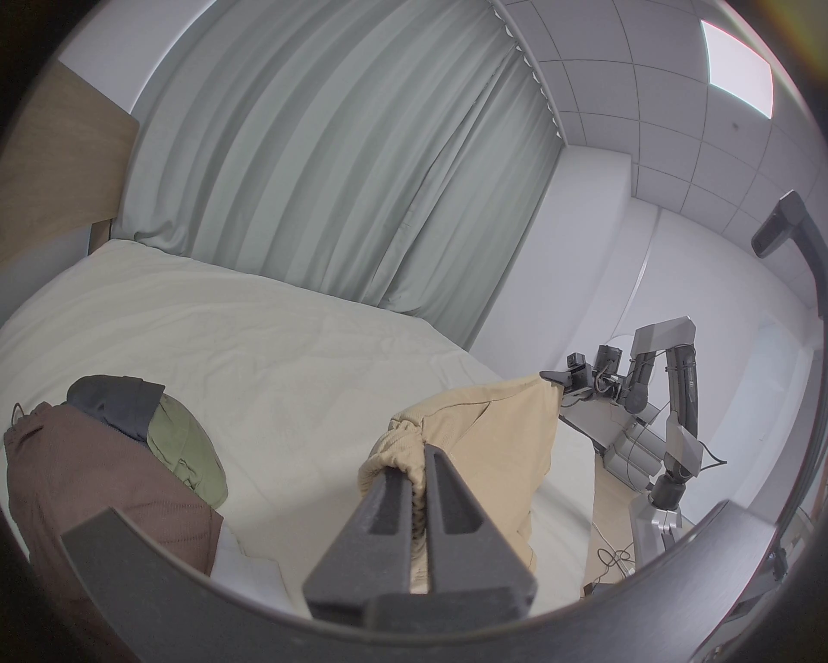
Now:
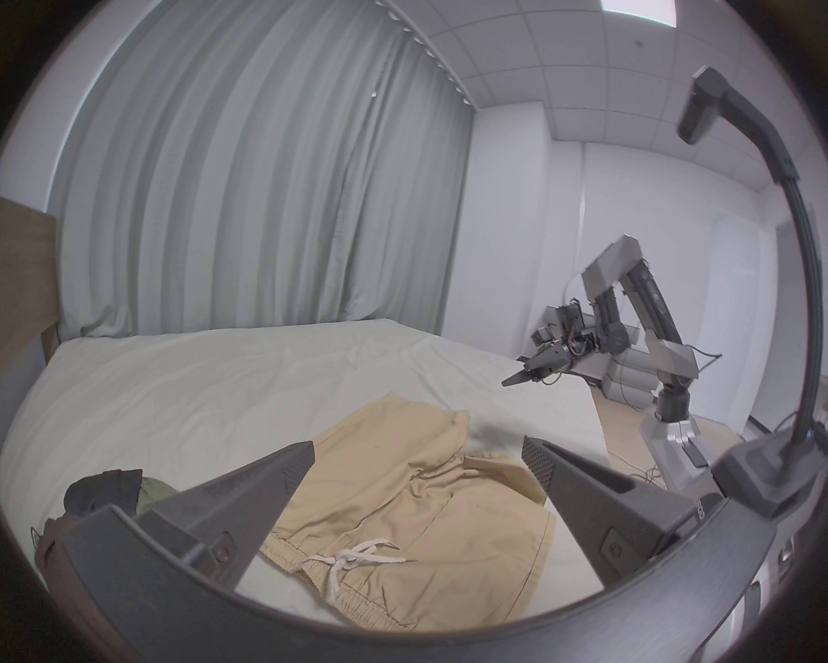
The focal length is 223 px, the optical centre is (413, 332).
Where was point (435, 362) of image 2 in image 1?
[460, 377]
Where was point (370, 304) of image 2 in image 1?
[413, 301]
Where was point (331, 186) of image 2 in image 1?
[412, 179]
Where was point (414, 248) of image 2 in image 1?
[470, 261]
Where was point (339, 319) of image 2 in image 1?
[380, 305]
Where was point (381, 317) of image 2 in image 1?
[419, 316]
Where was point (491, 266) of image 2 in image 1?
[538, 301]
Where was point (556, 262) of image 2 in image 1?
[601, 317]
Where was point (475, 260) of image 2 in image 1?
[524, 291]
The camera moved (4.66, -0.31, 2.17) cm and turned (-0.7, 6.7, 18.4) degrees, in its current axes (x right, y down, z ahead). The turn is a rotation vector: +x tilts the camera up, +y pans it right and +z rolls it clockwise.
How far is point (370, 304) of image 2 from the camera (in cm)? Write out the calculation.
Match in image 1: (413, 301)
Lens distortion: small
With the camera's turn undone = (413, 301) rotated by (0.7, -6.7, -18.4) degrees = (377, 304)
Shift in x = 377 - 370 = 7 px, too small to triangulate
Depth ≈ 158.4 cm
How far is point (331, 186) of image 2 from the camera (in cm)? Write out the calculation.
Match in image 1: (412, 179)
Lens distortion: too large to triangulate
Depth ≈ 111.7 cm
